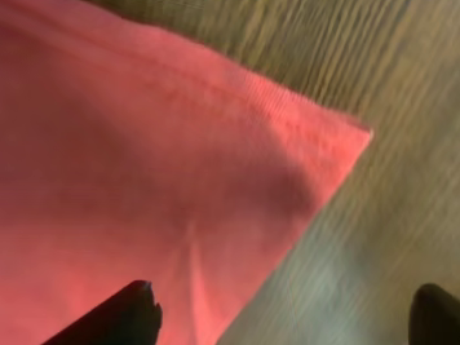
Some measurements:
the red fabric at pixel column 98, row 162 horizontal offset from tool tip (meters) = left 0.06
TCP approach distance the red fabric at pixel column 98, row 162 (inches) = 2
